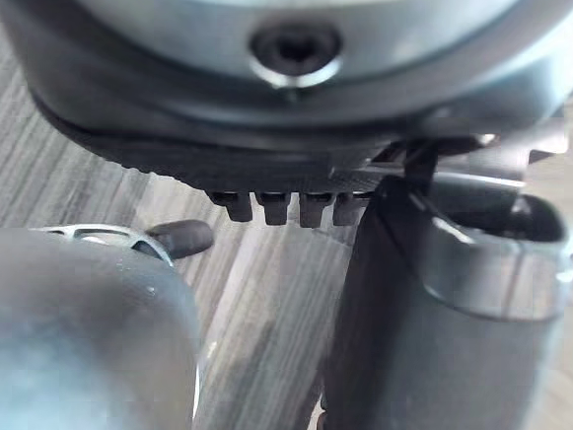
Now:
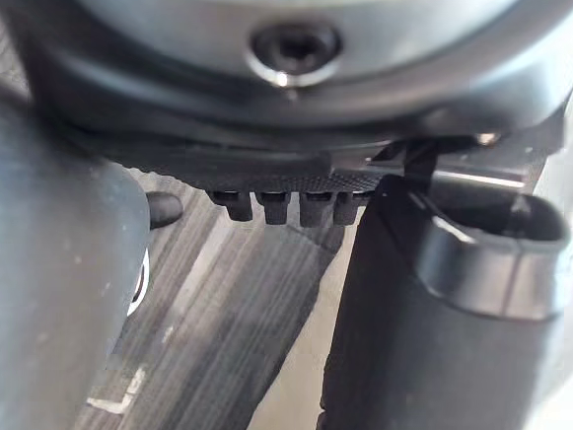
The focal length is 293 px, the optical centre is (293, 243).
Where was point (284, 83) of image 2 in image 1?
moved
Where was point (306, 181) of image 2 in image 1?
on the gripper
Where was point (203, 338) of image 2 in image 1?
[245, 349]
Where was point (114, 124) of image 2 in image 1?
on the gripper
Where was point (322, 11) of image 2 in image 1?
moved
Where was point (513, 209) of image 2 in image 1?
on the gripper
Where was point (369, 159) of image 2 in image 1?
on the gripper
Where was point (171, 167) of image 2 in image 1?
on the gripper
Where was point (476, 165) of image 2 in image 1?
moved
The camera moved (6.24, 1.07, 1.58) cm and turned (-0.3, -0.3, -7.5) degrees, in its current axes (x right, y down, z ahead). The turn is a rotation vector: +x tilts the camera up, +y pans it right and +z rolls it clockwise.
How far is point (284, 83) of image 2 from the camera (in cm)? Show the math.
Same point in image 1: it moved, so can't triangulate
Depth by eye ≈ 4.4 cm
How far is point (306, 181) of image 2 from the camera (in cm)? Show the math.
Same point in image 1: it moves with the camera, so can't triangulate
Depth by eye ≈ 7.7 cm
